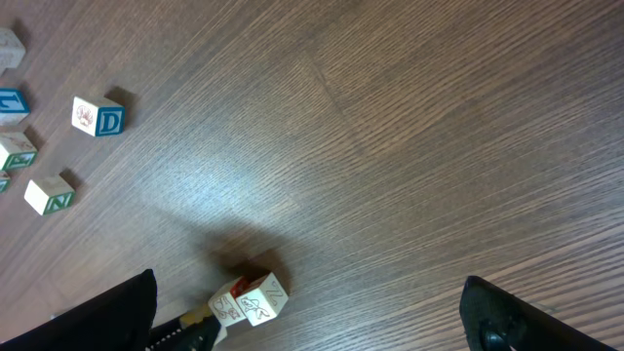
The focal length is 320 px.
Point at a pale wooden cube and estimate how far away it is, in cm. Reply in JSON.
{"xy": [263, 298], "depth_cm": 27.4}
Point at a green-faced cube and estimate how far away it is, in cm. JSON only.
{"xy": [51, 194], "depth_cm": 34.3}
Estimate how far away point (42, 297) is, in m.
0.429
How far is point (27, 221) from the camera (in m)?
0.407
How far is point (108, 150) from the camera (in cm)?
33.6
